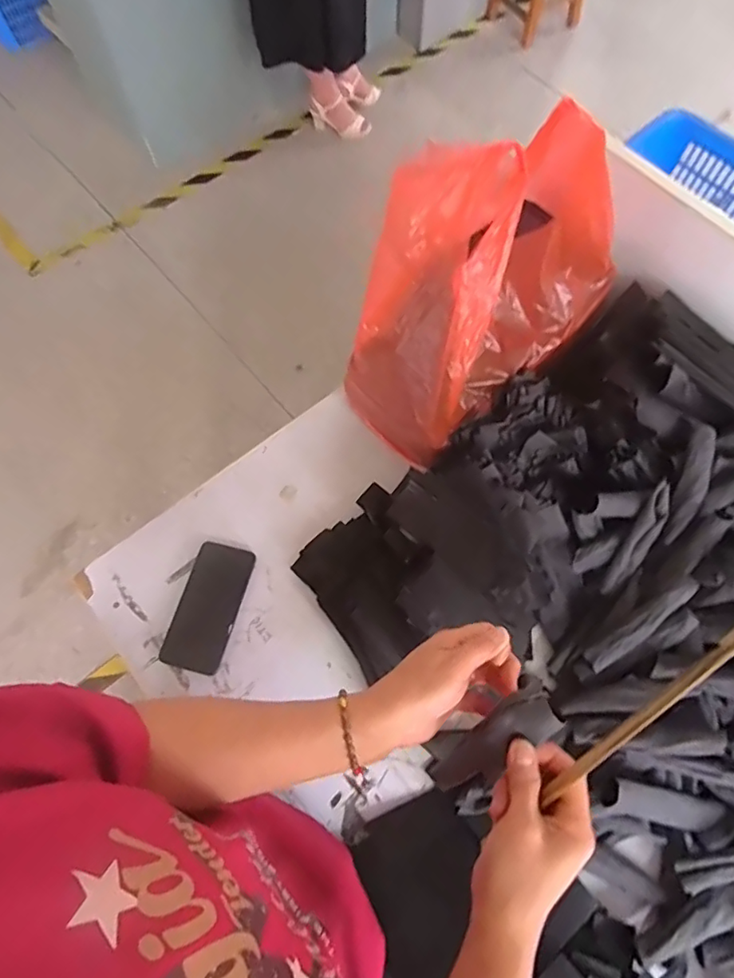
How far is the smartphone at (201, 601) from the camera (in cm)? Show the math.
Edges: (229, 546), (185, 670)
Physical size across the line of sight ~ 17.6 cm
Size in the image = sqrt((229 - 185)**2 + (670 - 546)**2) = 132 px
Focal length ~ 550 px
Depth = focal length * physical size / size in the image = 550 * 17.6 / 132 = 73.3 cm
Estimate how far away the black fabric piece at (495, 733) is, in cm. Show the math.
Edges: (438, 789), (543, 686)
Physical size across the line of sight ~ 12.2 cm
Size in the image = sqrt((543 - 438)**2 + (789 - 686)**2) = 147 px
Depth = focal length * physical size / size in the image = 550 * 12.2 / 147 = 45.6 cm
